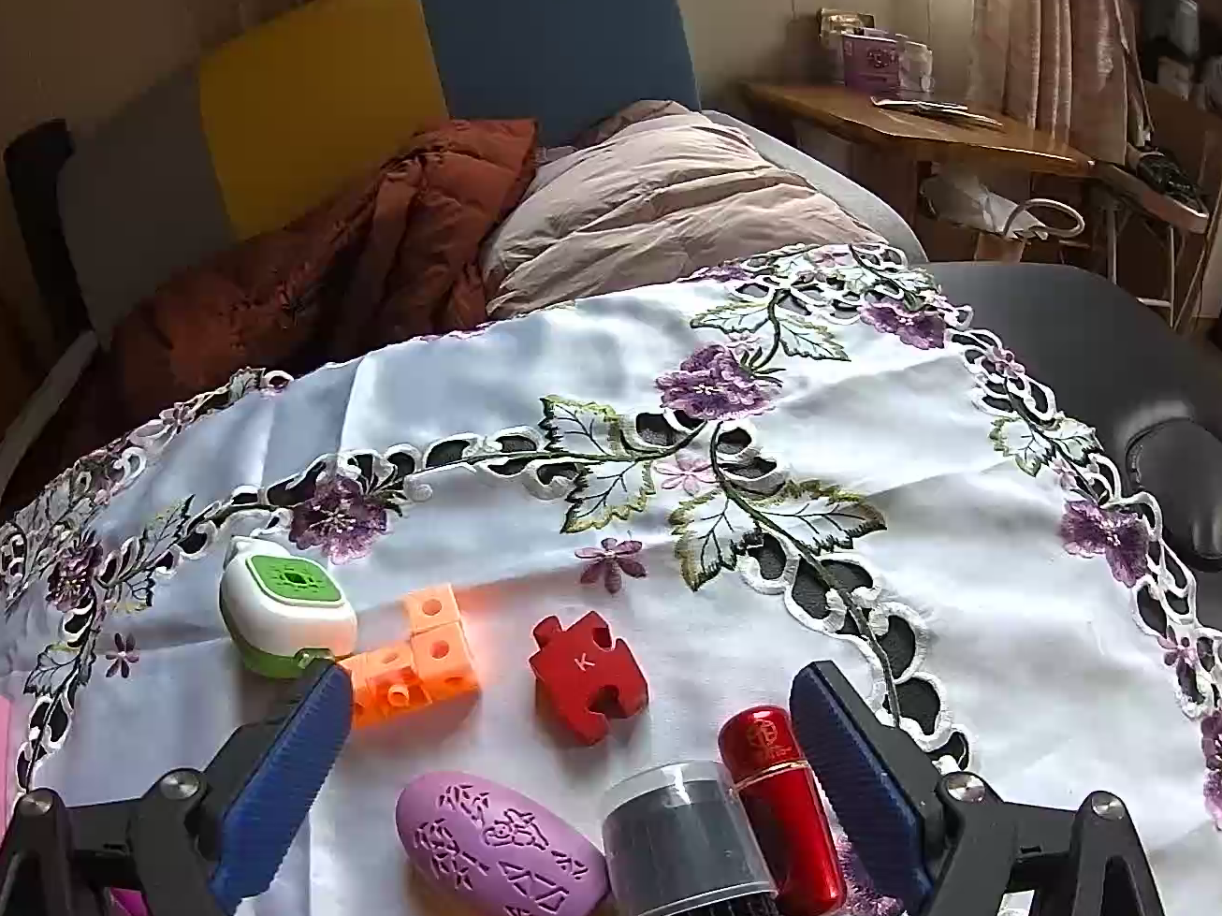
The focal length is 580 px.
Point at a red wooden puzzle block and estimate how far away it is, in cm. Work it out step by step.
Pixel: (592, 680)
Edges: (548, 693), (629, 648)
Size in the image = √((629 - 548)² + (693 - 648)²) = 93 px
Actual size ≈ 3.2 cm
Depth = focal length × actual size / size in the image = 580 × 3.2 / 93 = 20.0 cm
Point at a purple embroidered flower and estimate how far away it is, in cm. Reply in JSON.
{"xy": [712, 385], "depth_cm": 29.8}
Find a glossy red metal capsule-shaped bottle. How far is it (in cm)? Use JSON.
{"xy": [759, 748], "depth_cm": 15.7}
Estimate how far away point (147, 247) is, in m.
0.70
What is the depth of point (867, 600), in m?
0.20
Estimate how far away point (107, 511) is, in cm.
32.1
